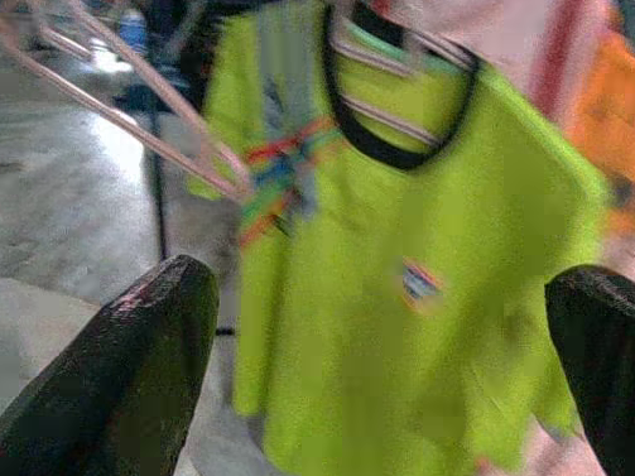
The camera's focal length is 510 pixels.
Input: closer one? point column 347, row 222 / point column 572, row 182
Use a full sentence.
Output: Of point column 347, row 222 and point column 572, row 182, the camera is closer to point column 572, row 182.
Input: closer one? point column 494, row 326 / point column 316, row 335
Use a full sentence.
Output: Of point column 494, row 326 and point column 316, row 335, the camera is closer to point column 494, row 326.
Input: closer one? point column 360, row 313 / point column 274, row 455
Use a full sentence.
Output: Of point column 360, row 313 and point column 274, row 455, the camera is closer to point column 360, row 313.
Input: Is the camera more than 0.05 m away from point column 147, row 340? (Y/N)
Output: Y
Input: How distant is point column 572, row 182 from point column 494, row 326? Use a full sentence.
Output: Measured in 3D, the distance from point column 494, row 326 to point column 572, row 182 is 0.115 m.
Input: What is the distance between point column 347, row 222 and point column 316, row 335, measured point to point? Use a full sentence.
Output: The distance separating point column 347, row 222 and point column 316, row 335 is roughly 0.142 m.
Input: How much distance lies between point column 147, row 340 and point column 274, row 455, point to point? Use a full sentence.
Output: The vector from point column 147, row 340 to point column 274, row 455 has a length of 0.658 m.
